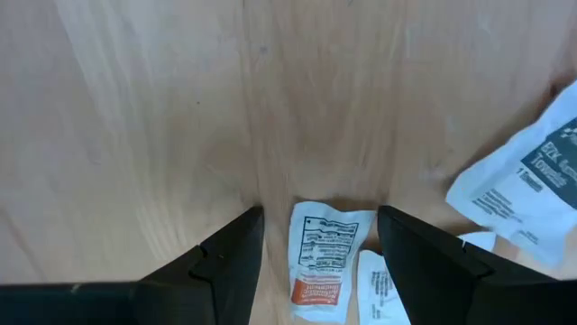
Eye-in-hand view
The lateral offset of the white packet at pixel [329, 231] from the gripper fingertips is 4 mm right.
The up/down move of the end effector in its own frame that lines it up with the white packet at pixel [329, 231] is 4 mm down.
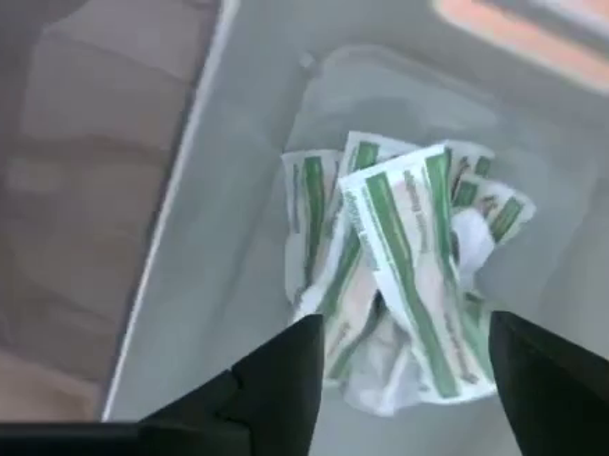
The lateral offset of the white packet at pixel [312, 166] from the gripper fingertips is 29 mm left.
The up/down move of the end effector in its own frame that lines it up with the white packet at pixel [312, 166] is 26 mm up.
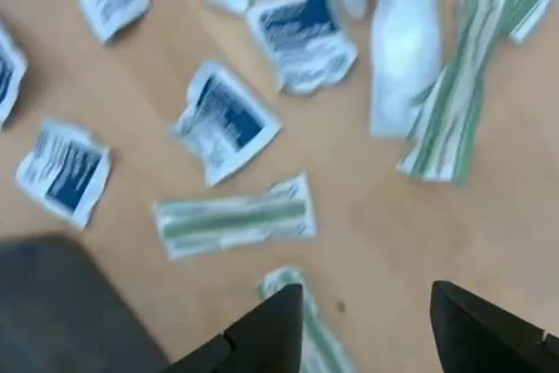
The lateral offset of the white green-striped strip at pixel [203, 226] from the gripper fingertips is 77 mm left.
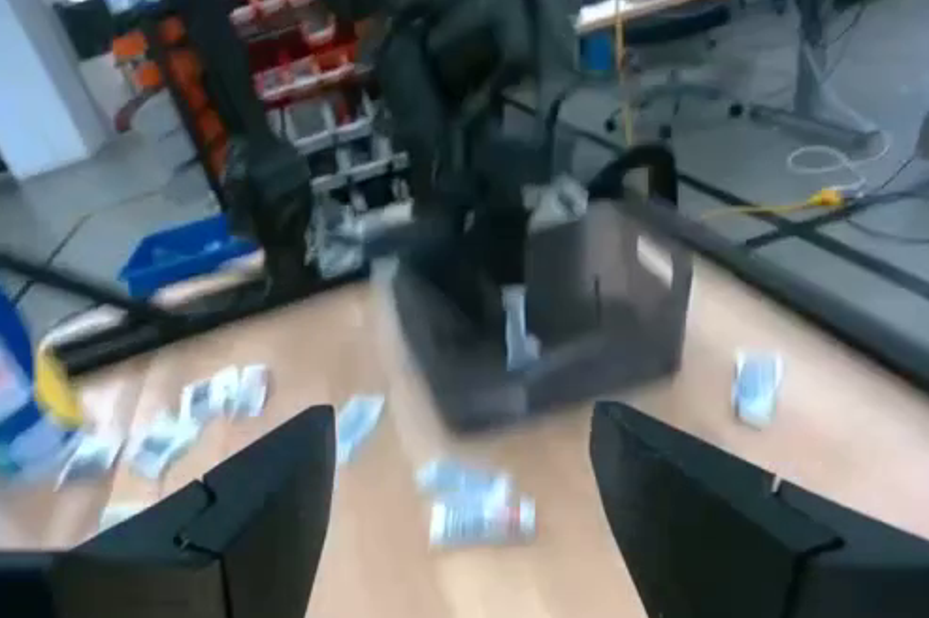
The lateral offset of the small packet at pixel [358, 415] from the gripper fingertips is 44 mm left.
